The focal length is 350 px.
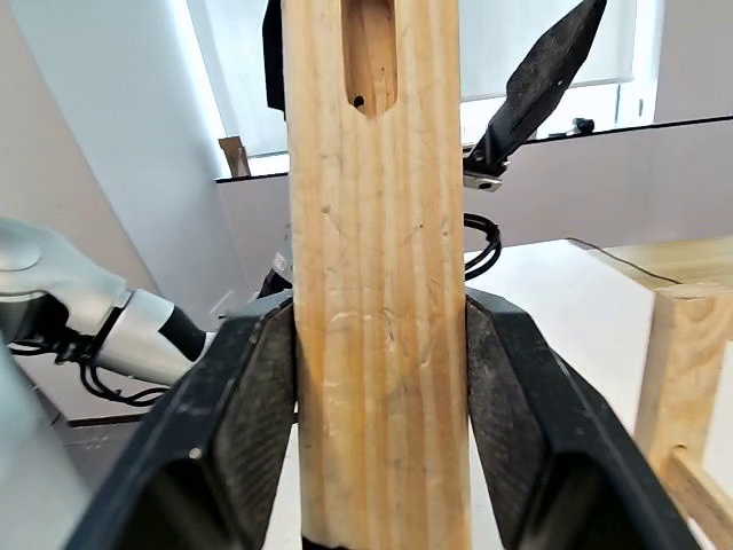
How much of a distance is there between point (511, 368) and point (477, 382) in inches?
0.70

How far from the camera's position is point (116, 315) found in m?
0.304

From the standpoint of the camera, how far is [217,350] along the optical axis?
2.53 inches

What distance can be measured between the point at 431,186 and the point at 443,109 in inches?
0.71

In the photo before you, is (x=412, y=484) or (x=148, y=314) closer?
(x=412, y=484)

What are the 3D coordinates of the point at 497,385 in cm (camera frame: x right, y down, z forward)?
(2.3, 1.9, 6.6)

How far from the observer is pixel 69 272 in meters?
0.291

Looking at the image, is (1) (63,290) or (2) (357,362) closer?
(2) (357,362)

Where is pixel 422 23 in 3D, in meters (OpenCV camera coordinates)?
(0.011, -0.061, 0.081)

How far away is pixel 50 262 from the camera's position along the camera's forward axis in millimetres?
282

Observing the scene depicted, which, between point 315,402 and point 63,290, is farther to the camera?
point 63,290

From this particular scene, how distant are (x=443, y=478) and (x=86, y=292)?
0.337 metres

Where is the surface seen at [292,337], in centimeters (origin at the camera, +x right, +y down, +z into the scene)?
(-1.9, 1.2, 8.1)

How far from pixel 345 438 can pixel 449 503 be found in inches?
1.14

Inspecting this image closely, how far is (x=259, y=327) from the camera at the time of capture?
6.9cm

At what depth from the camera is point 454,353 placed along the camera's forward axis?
8.1 centimetres

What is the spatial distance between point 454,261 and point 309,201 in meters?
0.037

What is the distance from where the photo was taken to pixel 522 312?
0.072 m

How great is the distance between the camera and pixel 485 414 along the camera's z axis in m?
0.072

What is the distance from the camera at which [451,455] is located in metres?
0.083

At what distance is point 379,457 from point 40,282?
0.329 m
